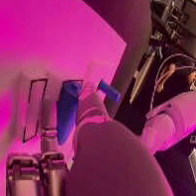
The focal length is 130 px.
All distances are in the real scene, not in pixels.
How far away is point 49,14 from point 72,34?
3.9 centimetres

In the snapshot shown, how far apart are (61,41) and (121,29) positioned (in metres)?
0.169

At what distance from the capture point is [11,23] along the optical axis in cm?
7.5

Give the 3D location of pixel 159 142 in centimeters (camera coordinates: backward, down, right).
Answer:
(-37.5, 9.7, 19.0)

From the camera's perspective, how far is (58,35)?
4.77 inches

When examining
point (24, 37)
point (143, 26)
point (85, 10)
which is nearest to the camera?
point (24, 37)

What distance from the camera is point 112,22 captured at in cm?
21.2

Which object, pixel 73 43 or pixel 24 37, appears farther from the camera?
pixel 73 43

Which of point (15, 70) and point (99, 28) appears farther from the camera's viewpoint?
point (99, 28)

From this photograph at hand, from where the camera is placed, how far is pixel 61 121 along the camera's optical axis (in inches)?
5.37

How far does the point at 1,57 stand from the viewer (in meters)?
0.077

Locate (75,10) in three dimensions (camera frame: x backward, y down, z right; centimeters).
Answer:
(-12.8, -7.2, -1.9)

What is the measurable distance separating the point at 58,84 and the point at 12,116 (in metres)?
0.050

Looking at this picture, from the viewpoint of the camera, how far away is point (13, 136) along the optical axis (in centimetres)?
11.2

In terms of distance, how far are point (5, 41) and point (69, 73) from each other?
0.299 ft

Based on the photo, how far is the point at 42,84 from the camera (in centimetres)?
10.8

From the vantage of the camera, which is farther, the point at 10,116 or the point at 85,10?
the point at 85,10

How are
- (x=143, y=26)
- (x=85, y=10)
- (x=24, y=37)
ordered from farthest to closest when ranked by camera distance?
(x=143, y=26) > (x=85, y=10) > (x=24, y=37)

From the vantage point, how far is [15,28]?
0.079 m

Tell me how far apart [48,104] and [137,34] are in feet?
1.170

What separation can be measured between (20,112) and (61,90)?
4.3 centimetres

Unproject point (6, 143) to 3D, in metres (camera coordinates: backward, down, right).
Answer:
(-0.106, 0.033, -0.089)

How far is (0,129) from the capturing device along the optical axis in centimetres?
9.5
